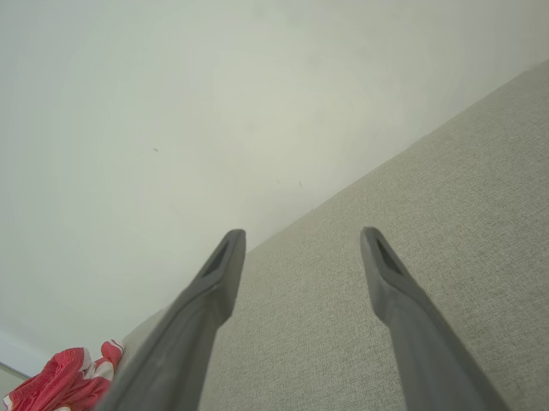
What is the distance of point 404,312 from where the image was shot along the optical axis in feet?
0.233

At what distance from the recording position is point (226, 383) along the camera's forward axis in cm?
29.8

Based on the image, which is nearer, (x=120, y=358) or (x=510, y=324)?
(x=510, y=324)

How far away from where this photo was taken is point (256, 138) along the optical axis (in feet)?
1.980

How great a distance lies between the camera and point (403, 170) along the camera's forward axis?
1.233 feet

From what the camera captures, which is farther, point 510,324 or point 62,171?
point 62,171

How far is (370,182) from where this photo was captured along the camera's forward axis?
41.7 centimetres

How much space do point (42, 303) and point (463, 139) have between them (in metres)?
1.193

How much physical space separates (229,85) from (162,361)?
56.5 cm

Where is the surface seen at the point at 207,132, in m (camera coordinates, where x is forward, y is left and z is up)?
(0.614, 0.131, 0.146)

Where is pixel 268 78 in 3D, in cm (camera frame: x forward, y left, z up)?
(54.8, 1.0, 23.1)

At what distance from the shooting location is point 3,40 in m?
0.596

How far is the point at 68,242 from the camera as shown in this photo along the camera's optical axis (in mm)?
810

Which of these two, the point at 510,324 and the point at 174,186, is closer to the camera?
the point at 510,324

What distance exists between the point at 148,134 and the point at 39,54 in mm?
231

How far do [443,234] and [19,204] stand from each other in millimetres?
937

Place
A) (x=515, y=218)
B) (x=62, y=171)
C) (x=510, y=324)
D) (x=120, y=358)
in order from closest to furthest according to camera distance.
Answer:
(x=510, y=324) < (x=515, y=218) < (x=120, y=358) < (x=62, y=171)

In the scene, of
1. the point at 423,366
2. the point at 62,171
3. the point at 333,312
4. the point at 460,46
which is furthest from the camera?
the point at 62,171

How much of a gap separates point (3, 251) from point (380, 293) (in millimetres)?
1103

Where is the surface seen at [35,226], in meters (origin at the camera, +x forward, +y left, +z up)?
(0.798, 0.606, -0.057)

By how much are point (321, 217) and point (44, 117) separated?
2.017 ft

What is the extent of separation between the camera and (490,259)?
194 millimetres

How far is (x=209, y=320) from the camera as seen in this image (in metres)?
0.080
